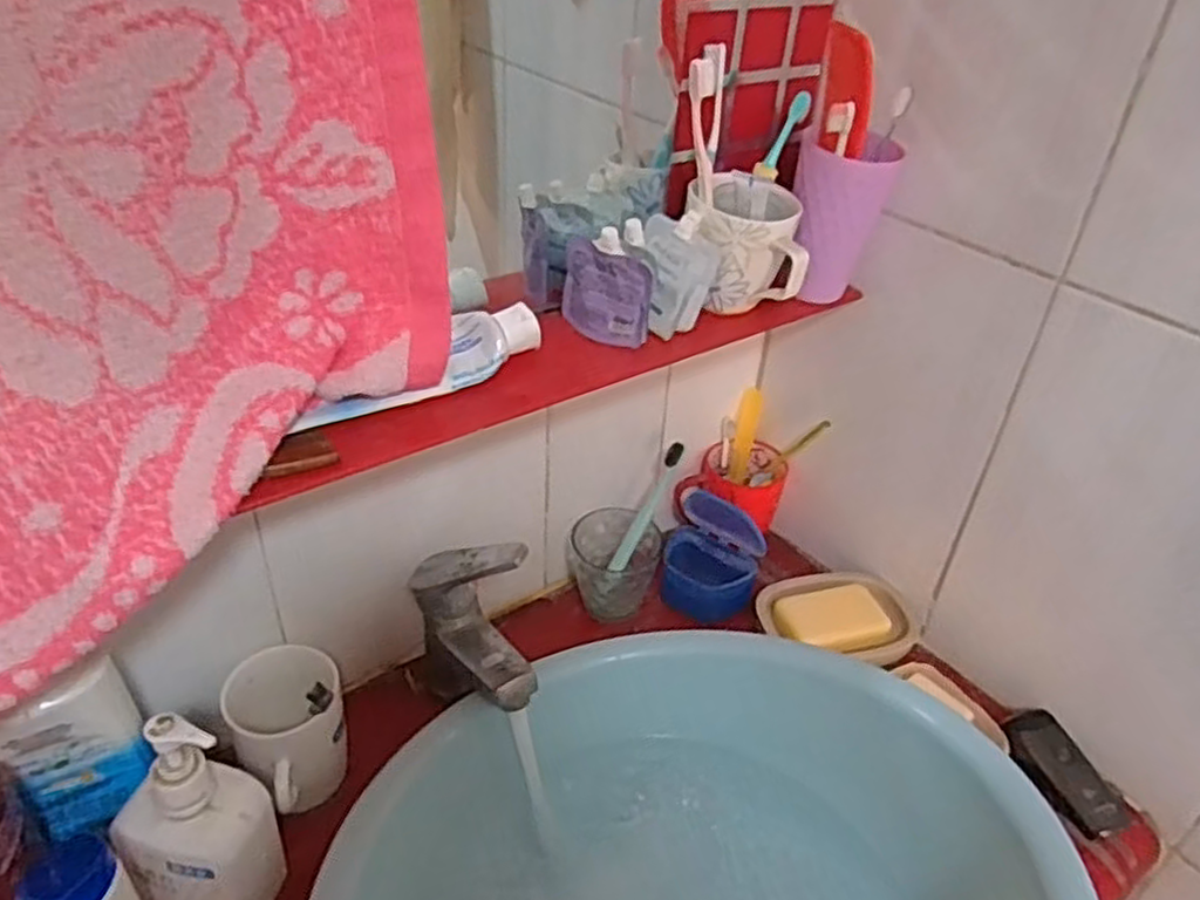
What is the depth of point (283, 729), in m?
0.60
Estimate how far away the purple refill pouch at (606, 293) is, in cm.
62.9
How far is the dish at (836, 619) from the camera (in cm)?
82.1
